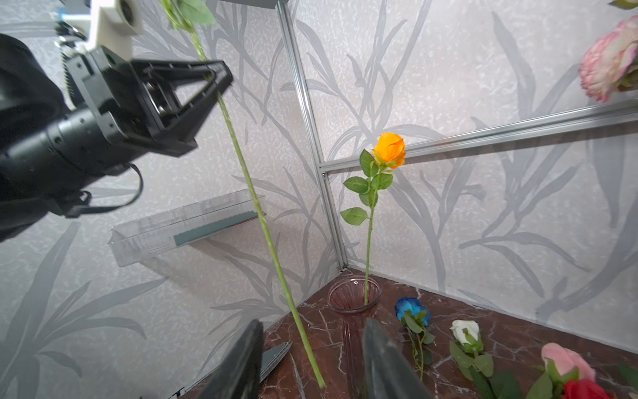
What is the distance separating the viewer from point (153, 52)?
0.59m

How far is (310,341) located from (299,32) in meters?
0.93

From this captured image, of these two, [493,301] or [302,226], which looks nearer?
[493,301]

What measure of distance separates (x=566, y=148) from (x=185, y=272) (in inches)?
34.99

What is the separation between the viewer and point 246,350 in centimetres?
7.4

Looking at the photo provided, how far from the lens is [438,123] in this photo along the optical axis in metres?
0.54

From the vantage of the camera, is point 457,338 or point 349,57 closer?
point 457,338

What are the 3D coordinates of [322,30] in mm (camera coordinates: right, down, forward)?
(37, -510, 717)

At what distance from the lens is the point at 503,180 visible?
478mm

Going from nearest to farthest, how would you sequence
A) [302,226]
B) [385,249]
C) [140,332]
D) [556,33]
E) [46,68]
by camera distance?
1. [556,33]
2. [46,68]
3. [140,332]
4. [385,249]
5. [302,226]

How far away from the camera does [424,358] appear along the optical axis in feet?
1.54

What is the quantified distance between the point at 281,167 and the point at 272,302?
44.8cm

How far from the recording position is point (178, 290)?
62.7cm

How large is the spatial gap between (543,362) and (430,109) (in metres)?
0.52

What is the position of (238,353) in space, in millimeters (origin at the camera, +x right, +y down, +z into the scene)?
(-23, 46, 72)

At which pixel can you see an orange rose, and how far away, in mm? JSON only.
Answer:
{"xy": [390, 149], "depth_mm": 437}

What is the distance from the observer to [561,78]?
37.9cm

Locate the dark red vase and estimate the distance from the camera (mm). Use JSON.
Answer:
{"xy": [354, 293], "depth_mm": 421}

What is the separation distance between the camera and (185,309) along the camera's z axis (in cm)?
63.6
